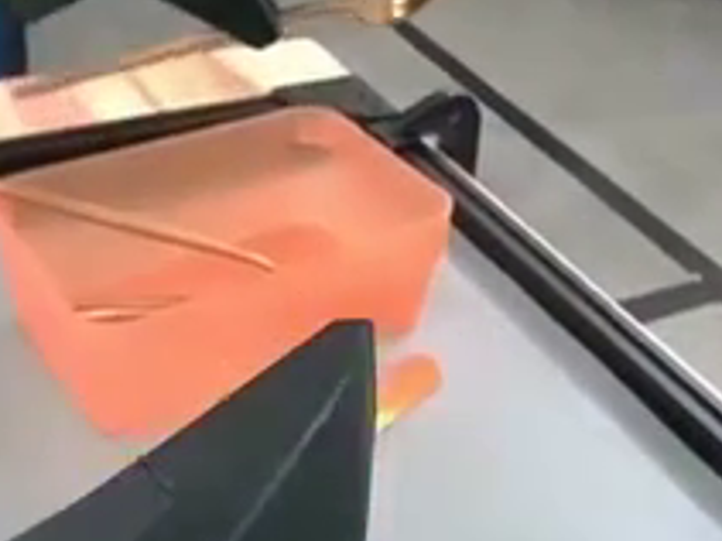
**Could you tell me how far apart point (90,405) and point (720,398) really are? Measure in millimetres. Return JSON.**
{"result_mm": 274}

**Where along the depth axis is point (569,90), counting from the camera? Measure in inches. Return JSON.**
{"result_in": 105.7}

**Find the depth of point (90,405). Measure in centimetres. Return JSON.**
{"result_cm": 48.4}

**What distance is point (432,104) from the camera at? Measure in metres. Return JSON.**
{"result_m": 0.679}

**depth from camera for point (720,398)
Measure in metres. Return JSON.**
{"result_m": 0.497}

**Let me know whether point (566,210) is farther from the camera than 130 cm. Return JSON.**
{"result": true}

